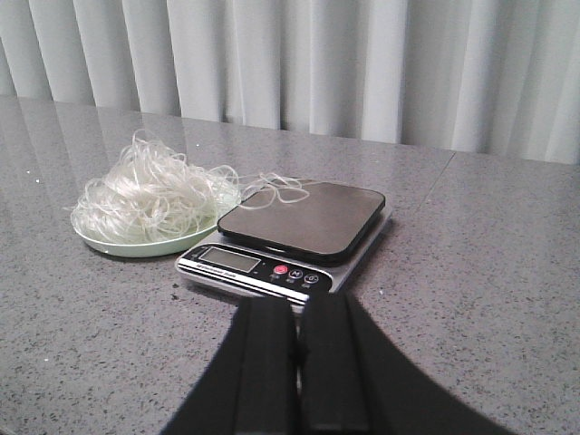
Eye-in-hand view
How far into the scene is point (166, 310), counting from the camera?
37.7 centimetres
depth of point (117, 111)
101.9 centimetres
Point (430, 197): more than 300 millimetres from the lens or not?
yes
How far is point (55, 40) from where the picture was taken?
105.8 centimetres
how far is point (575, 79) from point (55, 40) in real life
106.0 centimetres
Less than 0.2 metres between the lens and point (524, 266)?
no
